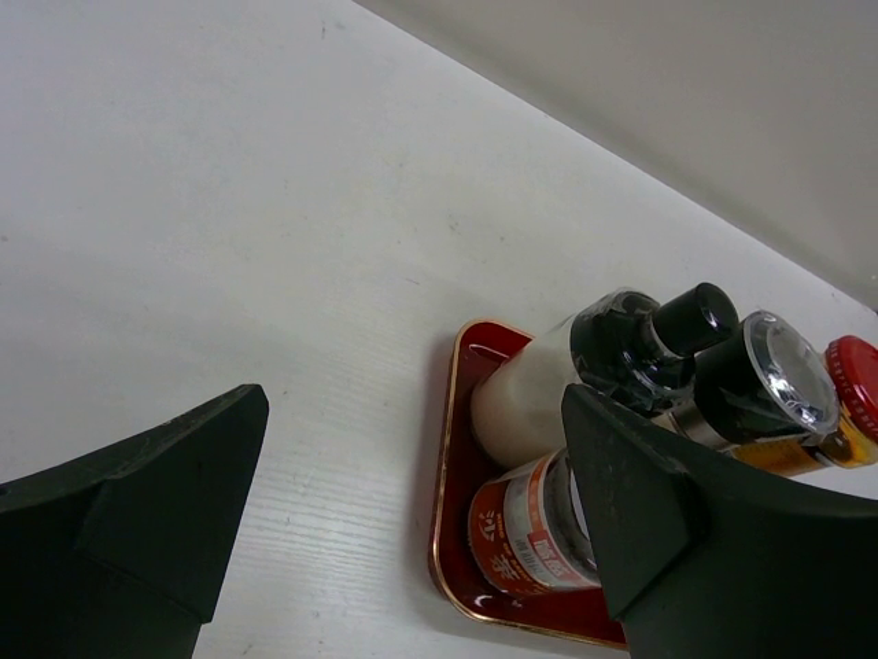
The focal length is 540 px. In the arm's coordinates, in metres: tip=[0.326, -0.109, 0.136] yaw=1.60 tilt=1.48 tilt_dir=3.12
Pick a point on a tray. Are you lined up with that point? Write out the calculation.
Tray: pixel (574, 617)
Going straight down, the gripper lands at: (282, 509)
Gap right in the image ~ 0.162 m
Gap up in the image ~ -0.036 m
Image right, in the arm's axes = (cos(yaw), sin(yaw)) = (cos(1.60), sin(1.60)) = (-0.029, 1.000)
Image up, in the arm's axes = (-sin(yaw), cos(yaw)) = (-1.000, -0.029)
Move = gap right * image right + gap up * image up = 0.162 * (-0.029, 1.000) + (-0.036) * (-1.000, -0.029) = (0.031, 0.163) m
Target = tip + move = (0.326, -0.109) + (0.031, 0.163) = (0.357, 0.054) m
Distance to move = sqrt(0.031**2 + 0.163**2) = 0.166 m
Lined up (within 0.02 m)? 0.166 >= 0.02, so no
